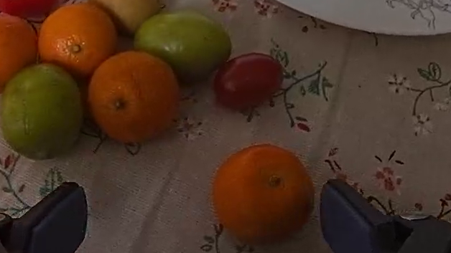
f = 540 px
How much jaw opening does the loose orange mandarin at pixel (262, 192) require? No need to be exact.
about 32 mm
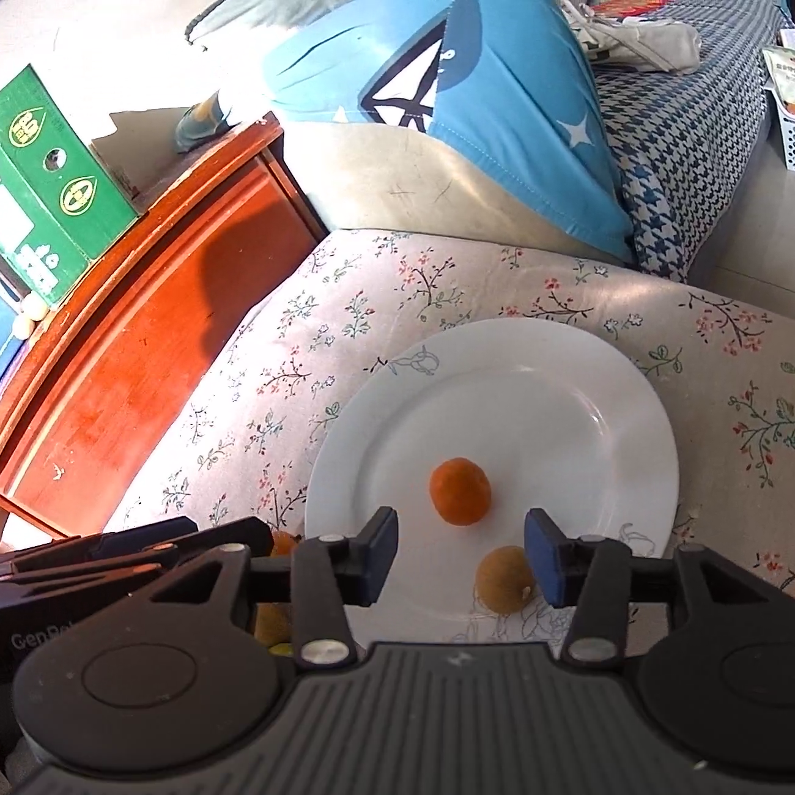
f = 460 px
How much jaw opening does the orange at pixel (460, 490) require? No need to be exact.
about 30 mm
